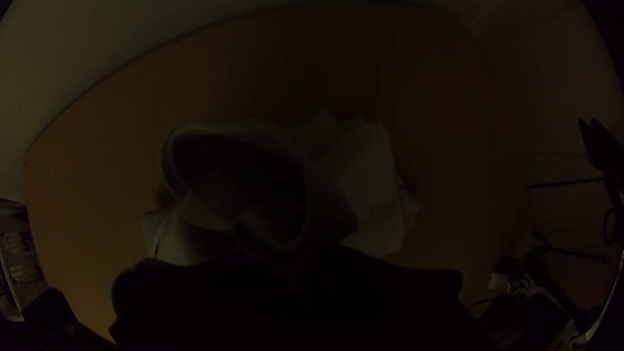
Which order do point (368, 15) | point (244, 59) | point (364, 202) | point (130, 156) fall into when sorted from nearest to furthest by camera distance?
point (364, 202) < point (130, 156) < point (244, 59) < point (368, 15)

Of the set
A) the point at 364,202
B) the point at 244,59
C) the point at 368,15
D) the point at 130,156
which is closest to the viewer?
the point at 364,202

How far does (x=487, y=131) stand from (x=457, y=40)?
0.835 feet

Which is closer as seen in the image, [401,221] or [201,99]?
[401,221]

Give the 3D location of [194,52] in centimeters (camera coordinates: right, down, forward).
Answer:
(-16.4, -20.0, 28.9)

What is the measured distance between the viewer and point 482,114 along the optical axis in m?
0.37

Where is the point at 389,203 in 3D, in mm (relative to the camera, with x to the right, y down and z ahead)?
(101, 28, 232)

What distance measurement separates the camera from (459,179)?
0.34m

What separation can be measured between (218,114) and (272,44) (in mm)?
143

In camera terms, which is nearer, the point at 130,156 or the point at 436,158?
the point at 130,156

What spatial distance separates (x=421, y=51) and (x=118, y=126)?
0.57 meters

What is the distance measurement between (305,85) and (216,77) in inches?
5.19

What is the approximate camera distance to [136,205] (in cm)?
25.5

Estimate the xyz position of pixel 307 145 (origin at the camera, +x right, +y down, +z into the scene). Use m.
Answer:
(0.011, -0.039, 0.272)

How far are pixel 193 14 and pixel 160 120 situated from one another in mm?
188

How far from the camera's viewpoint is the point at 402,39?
35.1 centimetres

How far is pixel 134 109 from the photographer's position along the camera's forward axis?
10.48 inches

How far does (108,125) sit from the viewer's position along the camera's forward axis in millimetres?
256

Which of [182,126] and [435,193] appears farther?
[435,193]

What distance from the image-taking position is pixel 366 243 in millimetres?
229

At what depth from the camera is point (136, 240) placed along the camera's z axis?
0.25 meters

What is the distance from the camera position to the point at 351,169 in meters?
0.23

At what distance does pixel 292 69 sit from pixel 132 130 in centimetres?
26.0
